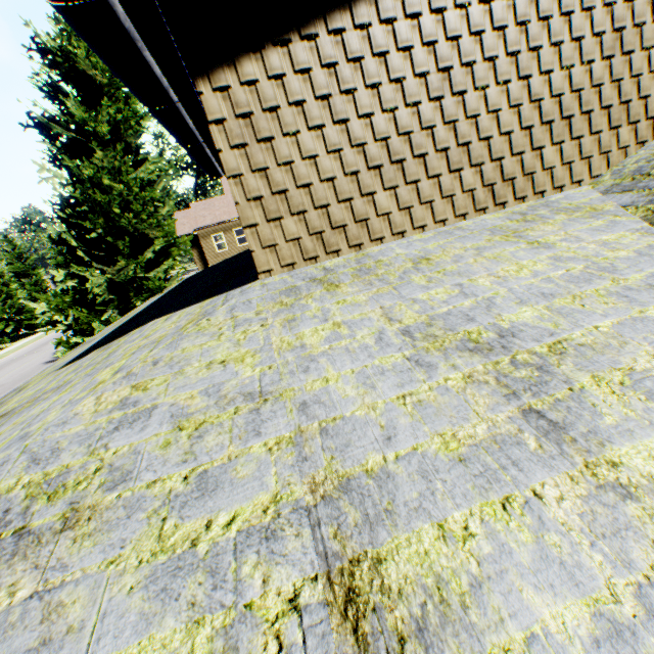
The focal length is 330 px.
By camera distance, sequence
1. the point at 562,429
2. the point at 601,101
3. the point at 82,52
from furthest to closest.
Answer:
the point at 82,52, the point at 601,101, the point at 562,429

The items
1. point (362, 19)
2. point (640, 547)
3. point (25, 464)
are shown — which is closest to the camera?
point (640, 547)

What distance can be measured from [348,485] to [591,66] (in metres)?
6.15

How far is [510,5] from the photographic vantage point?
3984 millimetres

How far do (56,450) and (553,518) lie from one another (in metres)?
2.94

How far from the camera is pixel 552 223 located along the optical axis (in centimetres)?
389

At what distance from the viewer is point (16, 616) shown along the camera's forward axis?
1.40m

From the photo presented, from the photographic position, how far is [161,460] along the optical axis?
6.52 feet

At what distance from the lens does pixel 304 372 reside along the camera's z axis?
2.43 metres

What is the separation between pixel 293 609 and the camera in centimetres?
122

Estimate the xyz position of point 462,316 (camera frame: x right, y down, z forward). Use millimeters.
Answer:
(1089, -86, 2629)

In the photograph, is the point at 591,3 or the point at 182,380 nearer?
the point at 182,380

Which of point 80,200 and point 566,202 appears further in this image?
point 80,200

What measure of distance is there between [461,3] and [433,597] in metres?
5.64

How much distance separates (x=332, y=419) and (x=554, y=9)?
5.74 m

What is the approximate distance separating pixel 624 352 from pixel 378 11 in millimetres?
4309

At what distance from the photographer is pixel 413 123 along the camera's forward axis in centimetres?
414

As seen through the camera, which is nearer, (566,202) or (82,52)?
(566,202)

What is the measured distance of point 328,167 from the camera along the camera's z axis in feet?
13.4

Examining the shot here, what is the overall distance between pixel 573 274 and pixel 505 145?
2616 millimetres

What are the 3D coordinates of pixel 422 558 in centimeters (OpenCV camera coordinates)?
(37, 90, 128)

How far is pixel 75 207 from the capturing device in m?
13.5

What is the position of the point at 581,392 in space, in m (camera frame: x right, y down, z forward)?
(1.38, 0.36, 1.77)
